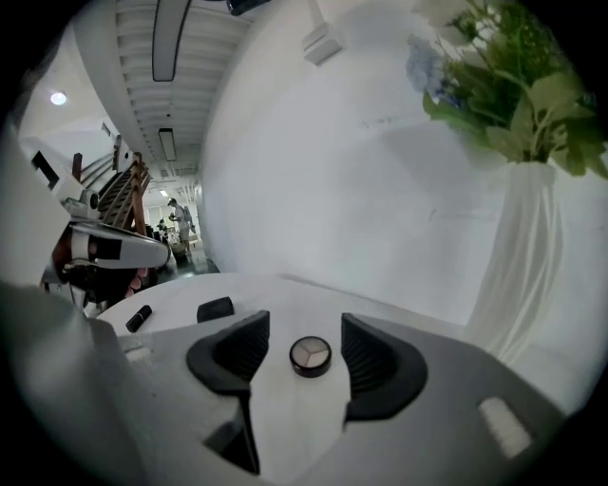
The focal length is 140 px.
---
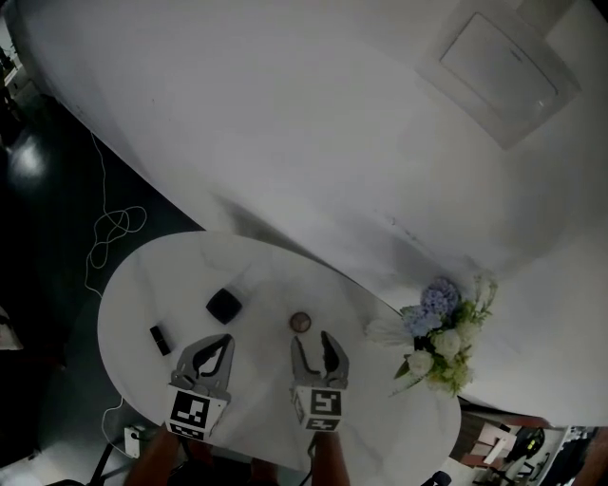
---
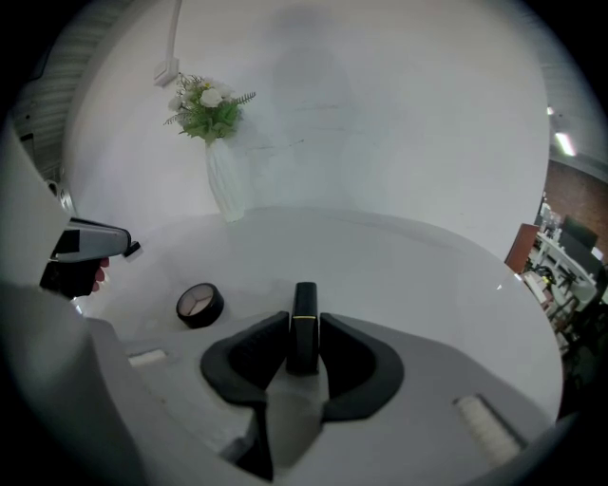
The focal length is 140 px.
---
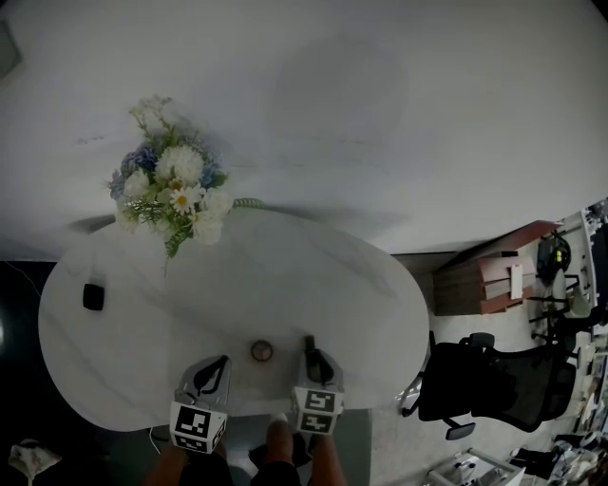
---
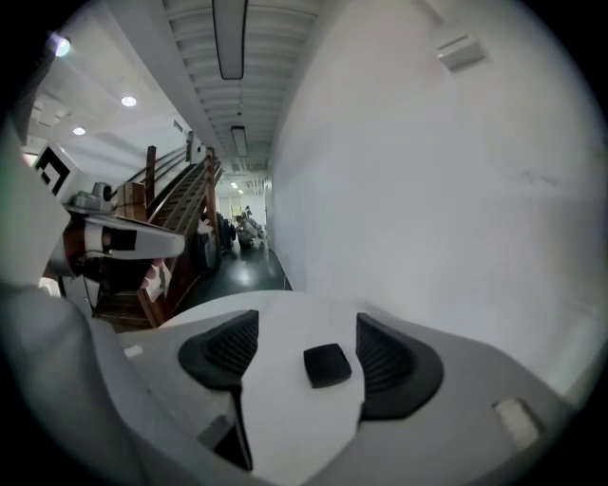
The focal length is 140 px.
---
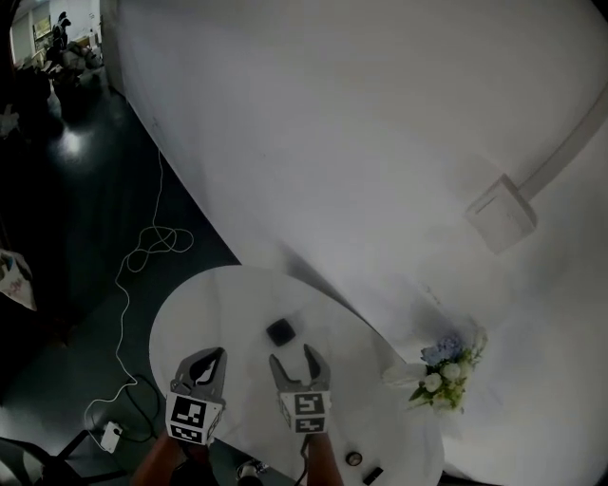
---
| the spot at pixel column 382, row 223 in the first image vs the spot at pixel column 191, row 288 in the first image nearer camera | the spot at pixel column 382, row 223 in the first image |
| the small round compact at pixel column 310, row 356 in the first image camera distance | 5 inches |
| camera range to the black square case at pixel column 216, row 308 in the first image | 8 inches |
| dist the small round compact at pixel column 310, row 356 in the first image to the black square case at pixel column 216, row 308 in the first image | 7 inches |
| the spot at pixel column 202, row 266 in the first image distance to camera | 94 inches |
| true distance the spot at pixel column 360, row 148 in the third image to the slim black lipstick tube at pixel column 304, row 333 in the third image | 16 inches |
